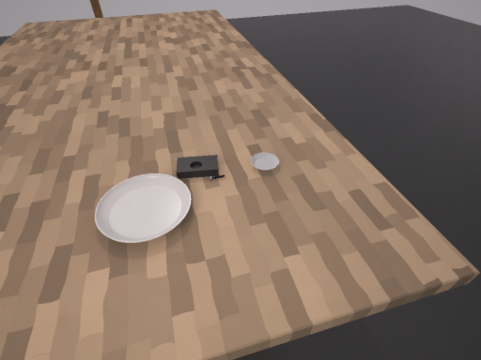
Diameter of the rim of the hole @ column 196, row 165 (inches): 0.8 in
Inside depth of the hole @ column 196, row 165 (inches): 0.3 in
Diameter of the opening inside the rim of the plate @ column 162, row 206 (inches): 5.3 in
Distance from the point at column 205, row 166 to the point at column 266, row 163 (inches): 4.3 in
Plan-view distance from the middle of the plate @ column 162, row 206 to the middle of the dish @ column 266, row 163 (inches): 8.5 in
